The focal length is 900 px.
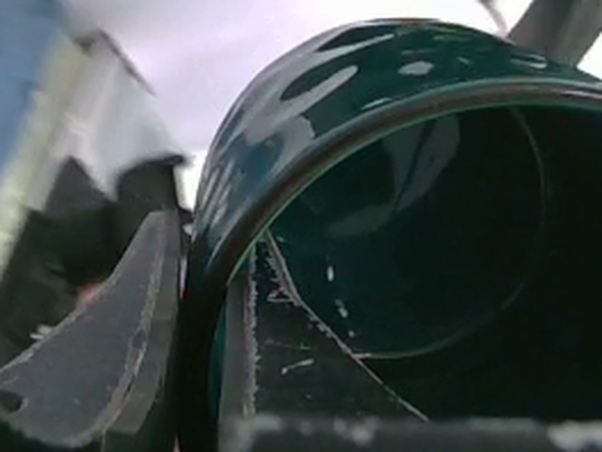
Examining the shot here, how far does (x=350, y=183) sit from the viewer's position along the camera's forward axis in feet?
0.613

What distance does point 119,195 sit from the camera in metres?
0.715

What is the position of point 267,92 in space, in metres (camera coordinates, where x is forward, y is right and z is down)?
(0.158, -0.006, -0.024)

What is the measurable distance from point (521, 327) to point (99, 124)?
744 millimetres

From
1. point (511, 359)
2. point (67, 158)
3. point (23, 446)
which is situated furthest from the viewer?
point (67, 158)

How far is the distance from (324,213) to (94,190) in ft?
2.200

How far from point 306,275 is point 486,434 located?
0.509ft

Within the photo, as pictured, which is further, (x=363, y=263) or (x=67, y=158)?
(x=67, y=158)

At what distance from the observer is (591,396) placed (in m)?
0.166

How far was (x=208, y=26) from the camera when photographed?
928mm

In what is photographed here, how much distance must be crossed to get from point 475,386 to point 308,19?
0.780m

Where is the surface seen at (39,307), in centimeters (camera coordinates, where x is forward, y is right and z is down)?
(70.5, -20.7, 6.3)

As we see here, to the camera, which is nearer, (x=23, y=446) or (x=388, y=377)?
(x=23, y=446)

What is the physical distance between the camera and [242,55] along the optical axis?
0.954 m

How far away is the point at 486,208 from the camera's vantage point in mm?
187

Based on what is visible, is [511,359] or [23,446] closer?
[23,446]

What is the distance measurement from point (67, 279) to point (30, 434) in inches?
28.49

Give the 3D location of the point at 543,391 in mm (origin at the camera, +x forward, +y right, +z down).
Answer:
(172, 45, 30)

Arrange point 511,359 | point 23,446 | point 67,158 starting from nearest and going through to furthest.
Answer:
point 23,446
point 511,359
point 67,158

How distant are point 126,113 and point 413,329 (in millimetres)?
781

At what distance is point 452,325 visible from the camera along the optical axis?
0.188 metres

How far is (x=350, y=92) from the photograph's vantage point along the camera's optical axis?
0.128 metres

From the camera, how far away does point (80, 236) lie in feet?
2.412
